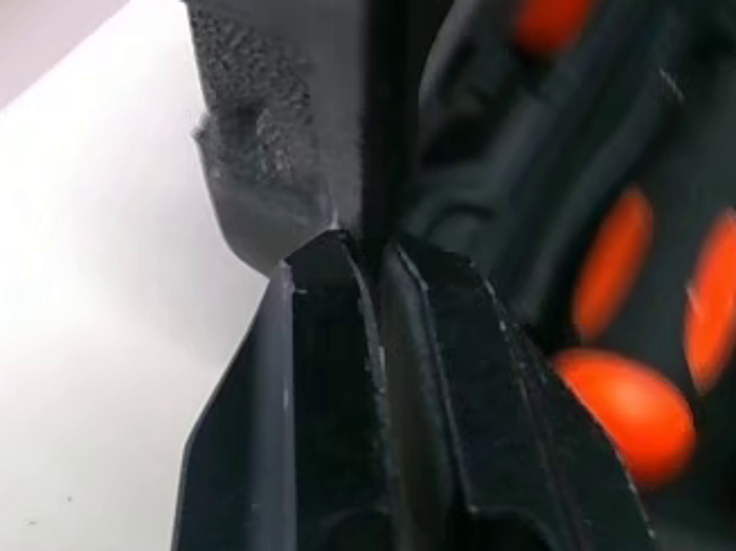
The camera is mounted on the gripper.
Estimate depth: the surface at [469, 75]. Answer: 6.1 in
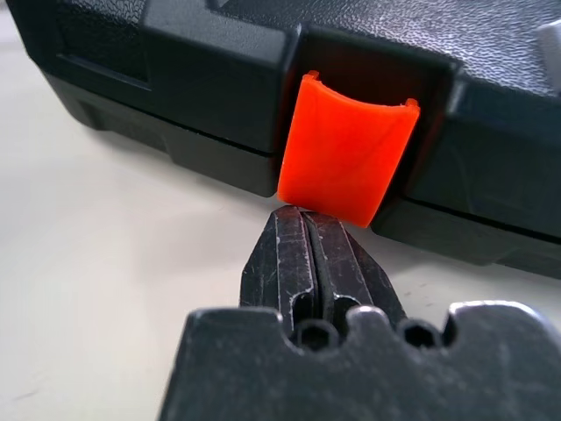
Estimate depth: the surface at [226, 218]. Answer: 5.1 in
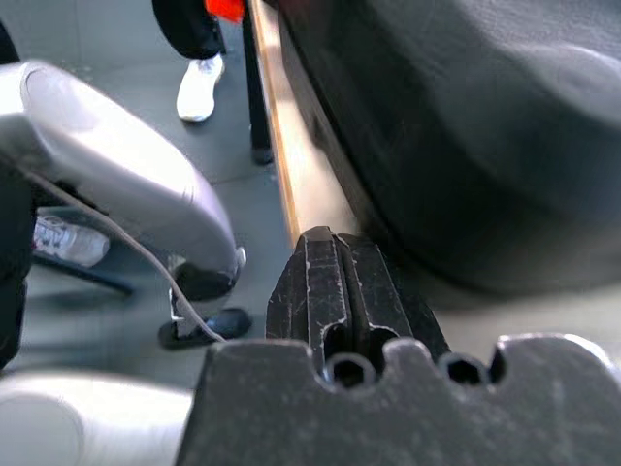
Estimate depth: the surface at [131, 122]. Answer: 13.5 in
